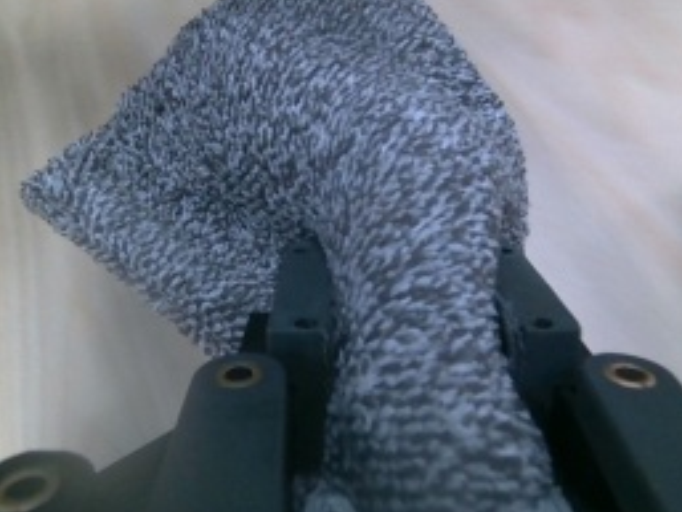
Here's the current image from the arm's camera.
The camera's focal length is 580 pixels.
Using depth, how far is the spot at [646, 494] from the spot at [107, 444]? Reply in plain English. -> They're about 5 inches apart.
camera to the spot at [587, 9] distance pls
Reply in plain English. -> It's roughly 8 inches from the lens.
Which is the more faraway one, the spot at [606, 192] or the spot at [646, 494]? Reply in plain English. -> Probably the spot at [606, 192].
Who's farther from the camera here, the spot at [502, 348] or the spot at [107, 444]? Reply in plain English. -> The spot at [107, 444], it's more distant.
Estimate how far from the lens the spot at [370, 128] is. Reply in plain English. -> Maybe 4 inches.
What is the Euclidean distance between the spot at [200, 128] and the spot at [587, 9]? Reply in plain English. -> Straight line: 6 inches.
